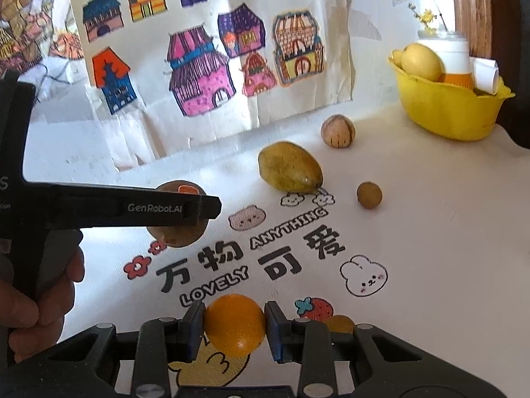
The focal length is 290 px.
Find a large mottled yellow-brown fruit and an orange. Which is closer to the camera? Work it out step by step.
Large mottled yellow-brown fruit: pixel (288, 168), depth: about 28.1 cm
Orange: pixel (234, 320), depth: about 12.5 cm
Comparison: 12.5 < 28.1
Closer to the camera: orange
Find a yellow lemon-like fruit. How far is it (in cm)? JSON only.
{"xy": [420, 60], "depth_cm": 25.3}
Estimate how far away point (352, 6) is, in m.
0.295
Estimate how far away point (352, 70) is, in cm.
36.7
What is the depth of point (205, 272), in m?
0.264
